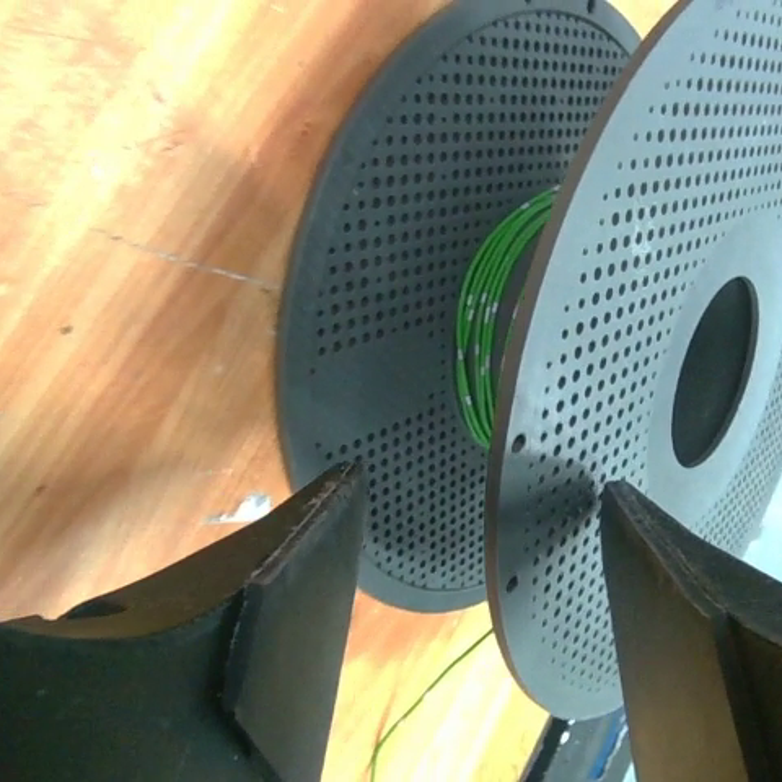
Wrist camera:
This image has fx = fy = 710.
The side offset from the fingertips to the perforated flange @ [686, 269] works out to 4.5 cm to the right.
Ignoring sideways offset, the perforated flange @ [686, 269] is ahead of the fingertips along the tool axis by 4.2 cm.
